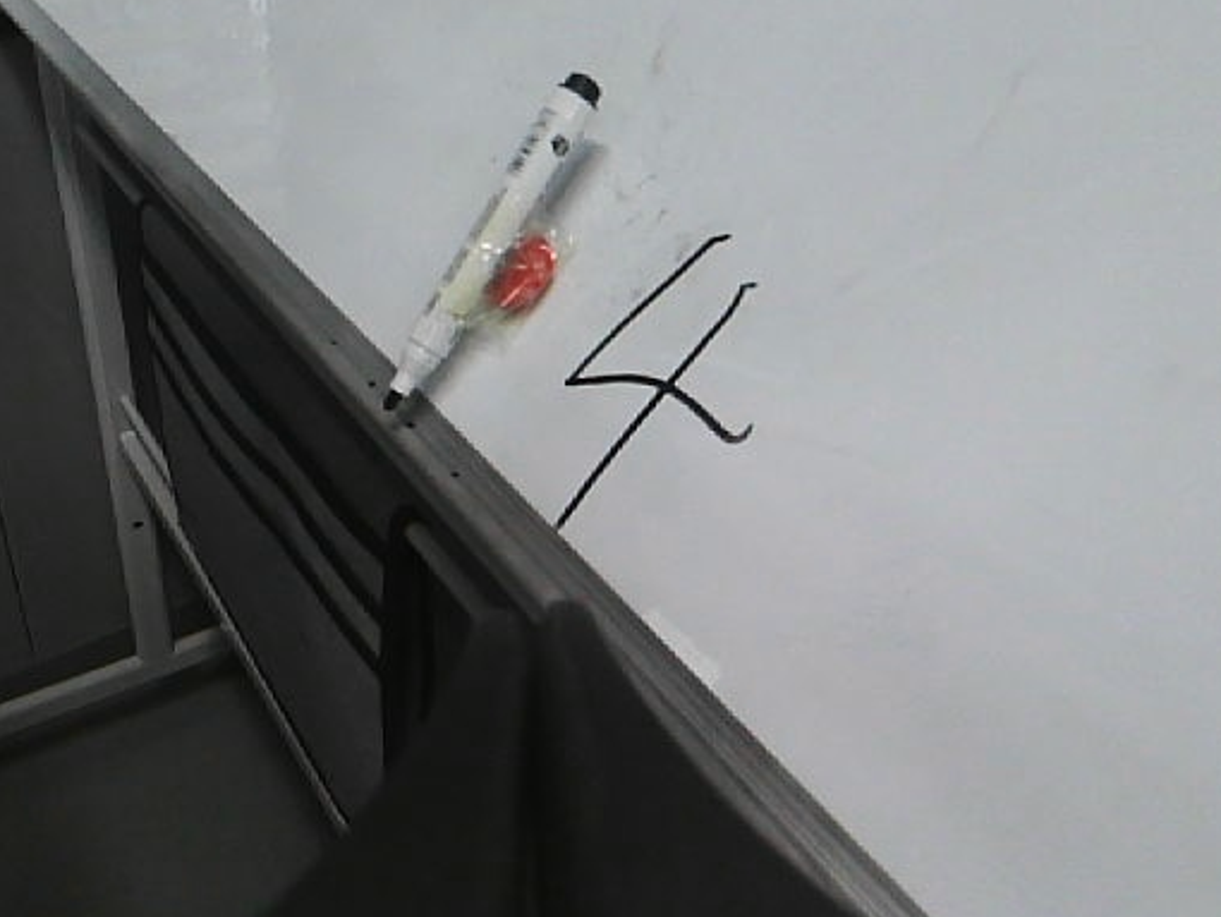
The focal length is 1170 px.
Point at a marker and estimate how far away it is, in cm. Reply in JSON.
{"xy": [556, 132], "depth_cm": 38.5}
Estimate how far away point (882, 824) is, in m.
0.265
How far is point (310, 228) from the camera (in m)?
0.494
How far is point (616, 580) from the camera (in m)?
0.331
